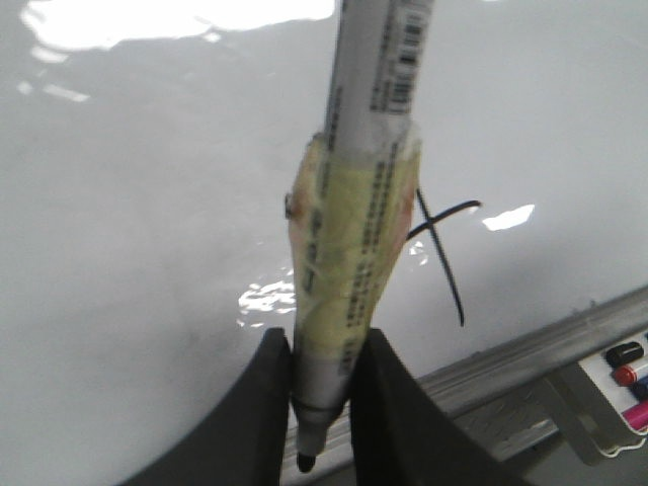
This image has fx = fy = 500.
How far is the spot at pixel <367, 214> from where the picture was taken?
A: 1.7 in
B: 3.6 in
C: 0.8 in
B
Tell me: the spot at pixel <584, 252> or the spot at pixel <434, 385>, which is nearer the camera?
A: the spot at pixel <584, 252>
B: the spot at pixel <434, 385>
B
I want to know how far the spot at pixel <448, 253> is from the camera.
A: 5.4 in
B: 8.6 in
B
